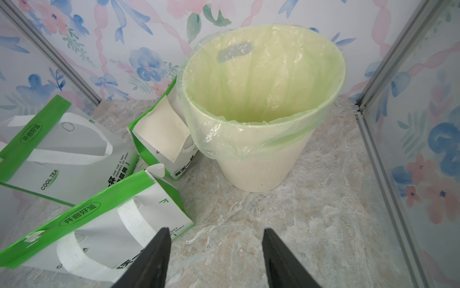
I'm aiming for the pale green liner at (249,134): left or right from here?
right
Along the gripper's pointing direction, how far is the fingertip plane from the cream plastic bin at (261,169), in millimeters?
205 millimeters
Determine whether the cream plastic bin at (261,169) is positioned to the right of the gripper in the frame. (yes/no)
yes
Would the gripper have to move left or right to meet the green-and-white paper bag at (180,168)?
left
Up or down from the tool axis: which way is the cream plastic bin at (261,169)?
down
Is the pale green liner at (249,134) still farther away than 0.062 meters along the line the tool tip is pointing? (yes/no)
yes
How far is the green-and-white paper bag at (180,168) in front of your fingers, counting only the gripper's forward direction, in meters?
0.329 meters
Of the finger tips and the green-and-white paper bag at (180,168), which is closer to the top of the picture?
the green-and-white paper bag at (180,168)
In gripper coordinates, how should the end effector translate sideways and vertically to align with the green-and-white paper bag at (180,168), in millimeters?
119 millimeters left and 180 millimeters down
